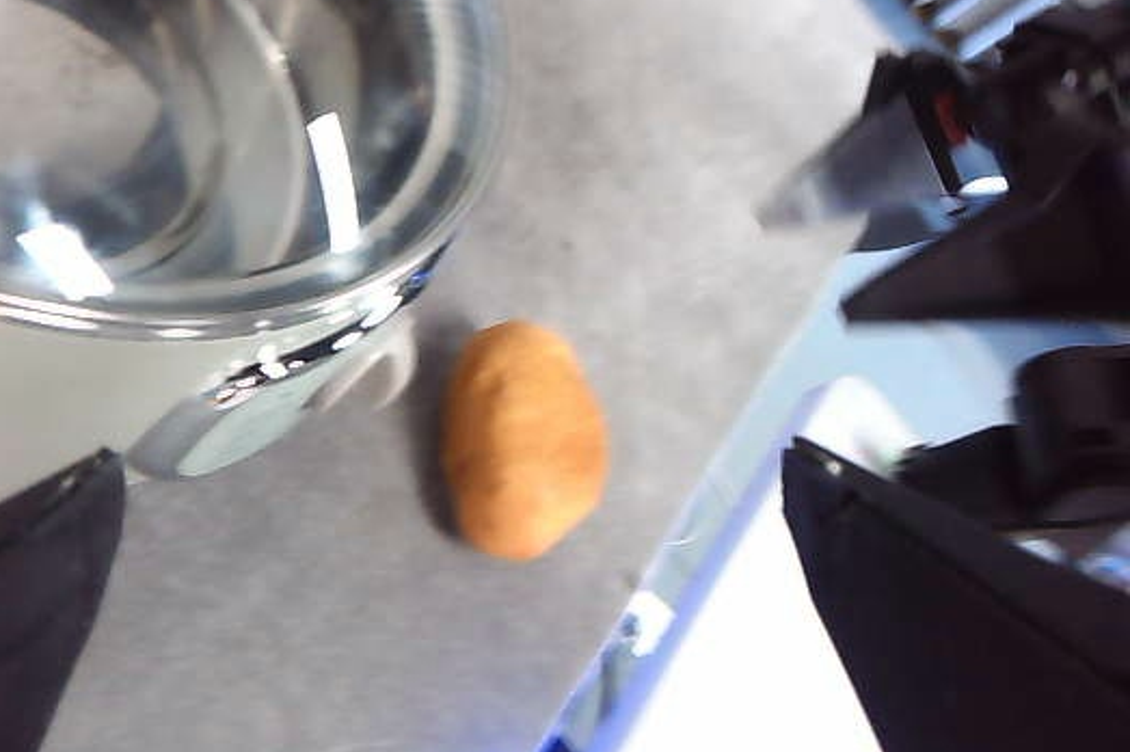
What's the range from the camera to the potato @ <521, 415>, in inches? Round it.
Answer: 15
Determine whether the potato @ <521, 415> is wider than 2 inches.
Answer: Yes.
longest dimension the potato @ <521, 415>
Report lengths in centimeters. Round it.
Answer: 9
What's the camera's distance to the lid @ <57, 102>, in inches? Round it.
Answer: 13
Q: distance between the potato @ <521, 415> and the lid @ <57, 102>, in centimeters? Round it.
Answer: 20
